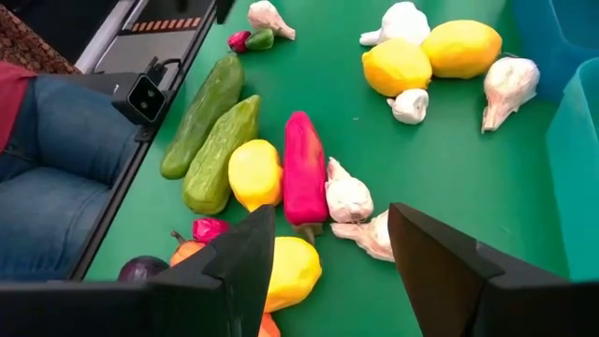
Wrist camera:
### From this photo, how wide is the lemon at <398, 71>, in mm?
~57 millimeters

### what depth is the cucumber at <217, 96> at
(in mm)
~322 millimeters

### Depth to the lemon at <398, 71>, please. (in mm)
~279 millimeters

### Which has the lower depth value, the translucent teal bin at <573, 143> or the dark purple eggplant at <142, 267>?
the translucent teal bin

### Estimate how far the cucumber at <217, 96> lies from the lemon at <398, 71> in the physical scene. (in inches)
~7.2 inches

